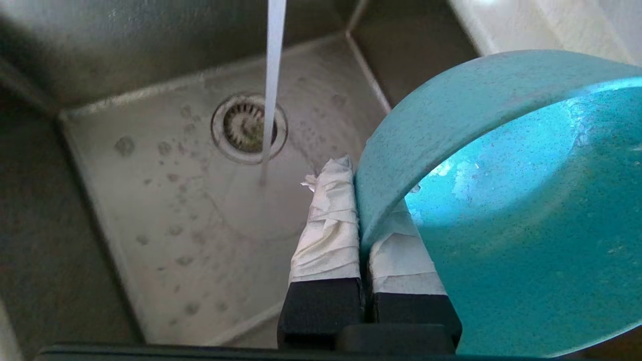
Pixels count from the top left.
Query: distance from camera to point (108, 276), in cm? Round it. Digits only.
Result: 39
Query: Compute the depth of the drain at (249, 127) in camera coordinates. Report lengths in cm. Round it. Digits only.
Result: 52
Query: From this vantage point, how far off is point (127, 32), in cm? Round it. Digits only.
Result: 38
